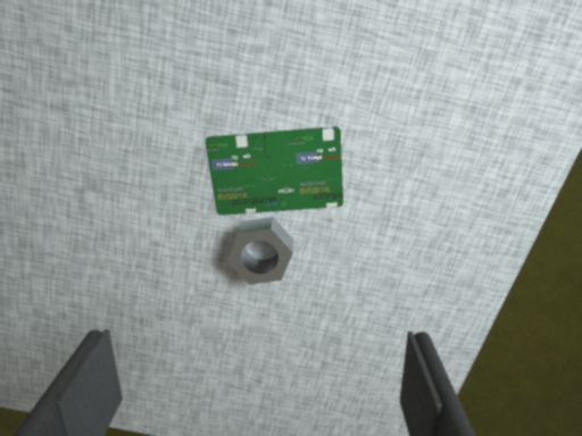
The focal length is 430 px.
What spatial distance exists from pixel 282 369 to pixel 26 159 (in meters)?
0.239

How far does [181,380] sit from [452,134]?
278 mm

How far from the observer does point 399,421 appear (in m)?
0.360

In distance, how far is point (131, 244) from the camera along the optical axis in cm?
30.1

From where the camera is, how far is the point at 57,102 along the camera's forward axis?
0.264m

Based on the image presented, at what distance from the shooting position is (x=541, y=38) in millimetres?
244

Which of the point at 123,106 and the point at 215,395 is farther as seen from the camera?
the point at 215,395

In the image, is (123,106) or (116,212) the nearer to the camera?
(123,106)

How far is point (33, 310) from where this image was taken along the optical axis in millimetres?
325

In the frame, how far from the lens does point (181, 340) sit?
33.2 centimetres

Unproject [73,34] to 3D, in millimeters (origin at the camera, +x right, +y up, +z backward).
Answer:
(-127, 107, -249)

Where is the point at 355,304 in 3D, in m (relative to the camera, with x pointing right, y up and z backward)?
(0.048, -0.064, -0.316)

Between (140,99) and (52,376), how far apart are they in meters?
0.244

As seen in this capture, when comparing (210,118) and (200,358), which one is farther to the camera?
(200,358)

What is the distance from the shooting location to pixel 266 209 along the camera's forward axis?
0.943 ft

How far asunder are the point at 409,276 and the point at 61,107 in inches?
10.09

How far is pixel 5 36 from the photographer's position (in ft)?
0.822

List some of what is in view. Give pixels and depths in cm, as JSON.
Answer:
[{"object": "nut", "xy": [259, 266], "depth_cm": 29.4}, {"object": "card", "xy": [276, 170], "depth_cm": 27.7}]
